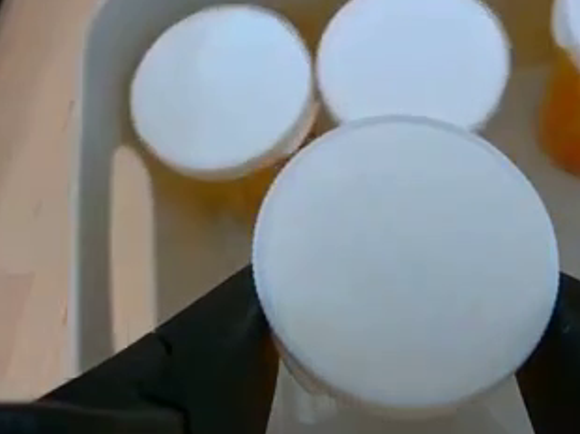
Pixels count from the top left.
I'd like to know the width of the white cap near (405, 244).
That'd be about 4.4 cm.
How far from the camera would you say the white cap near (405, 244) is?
About 8.9 cm from the camera.
